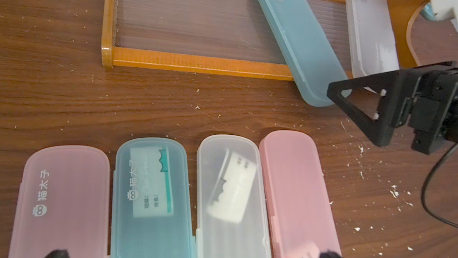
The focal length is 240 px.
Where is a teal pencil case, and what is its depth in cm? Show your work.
Pixel: (152, 239)
Edge pixels: (111, 226), (191, 226)
Size in the image = 191 - 111 = 80 px
Real size ≈ 7.5 cm
Depth = focal length × real size / size in the image = 240 × 7.5 / 80 = 22.5 cm
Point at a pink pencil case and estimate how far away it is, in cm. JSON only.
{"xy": [299, 209], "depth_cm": 27.0}
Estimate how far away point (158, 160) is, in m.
0.25
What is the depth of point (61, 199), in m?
0.22
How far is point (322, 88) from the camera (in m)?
0.33
